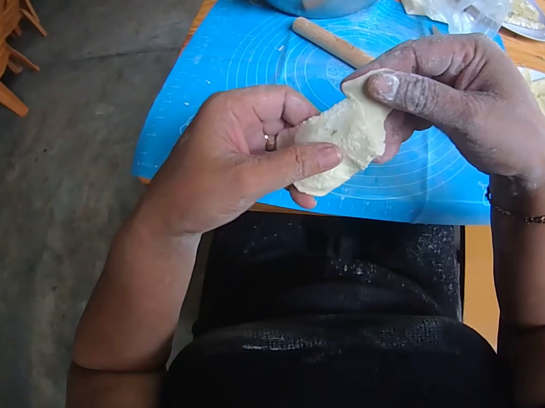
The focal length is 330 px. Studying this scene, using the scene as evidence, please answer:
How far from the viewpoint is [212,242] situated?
0.529 metres

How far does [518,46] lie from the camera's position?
1.331 feet

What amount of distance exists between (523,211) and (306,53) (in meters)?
0.337

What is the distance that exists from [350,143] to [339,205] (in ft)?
0.503

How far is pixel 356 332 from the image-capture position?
0.246 meters

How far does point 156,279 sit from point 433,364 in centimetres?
20.8

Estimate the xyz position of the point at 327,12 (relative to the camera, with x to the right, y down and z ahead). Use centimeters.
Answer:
(7.5, -28.3, 41.4)

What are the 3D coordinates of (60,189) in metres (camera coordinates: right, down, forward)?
(-0.983, -0.053, 1.262)

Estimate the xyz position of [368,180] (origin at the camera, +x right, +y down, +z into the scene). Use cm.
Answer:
(10.0, -2.4, 32.9)

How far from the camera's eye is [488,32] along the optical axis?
375 mm

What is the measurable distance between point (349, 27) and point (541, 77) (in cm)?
32.4

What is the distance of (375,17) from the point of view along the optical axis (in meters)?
0.424

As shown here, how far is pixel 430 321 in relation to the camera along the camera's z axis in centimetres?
24.4

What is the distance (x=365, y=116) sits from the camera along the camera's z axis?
172 mm

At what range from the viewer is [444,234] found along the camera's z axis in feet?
1.595

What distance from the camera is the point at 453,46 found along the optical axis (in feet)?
0.444

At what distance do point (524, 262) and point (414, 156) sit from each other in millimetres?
180
